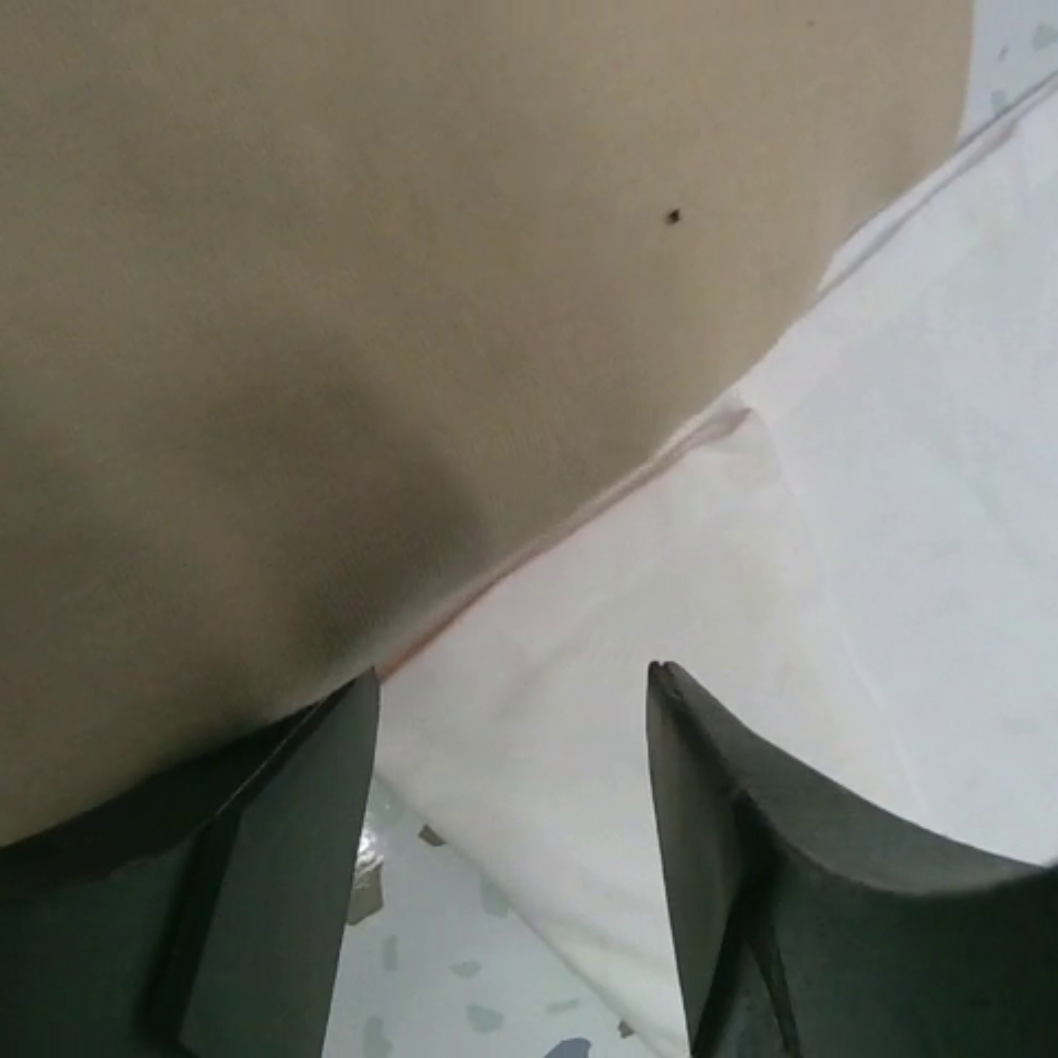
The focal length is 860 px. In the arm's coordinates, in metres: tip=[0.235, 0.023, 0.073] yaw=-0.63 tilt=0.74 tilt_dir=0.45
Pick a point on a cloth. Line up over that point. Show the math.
Cloth: pixel (942, 549)
Spot straight below the gripper: (412, 586)
Gap right in the picture ≈ 0.173 m
Gap up in the picture ≈ -0.005 m (measured in the arm's xy plane; from this camera angle, the point appears above the landing spot)
Picture right, in the arm's axes = (cos(yaw), sin(yaw)) = (cos(-0.63), sin(-0.63)) = (0.808, -0.589)
Picture up, in the arm's axes = (-sin(yaw), cos(yaw)) = (0.589, 0.808)
Move = gap right × picture right + gap up × picture up = 0.173 × (0.808, -0.589) + (-0.005) × (0.589, 0.808) = (0.137, -0.106) m
Goal = tip + move = (0.235, 0.023) + (0.137, -0.106) = (0.372, -0.083) m
Distance to move = √(0.137² + (-0.106)²) = 0.173 m
Lined up to begin with (within 0.02 m)? 0.173 ≥ 0.02, so no
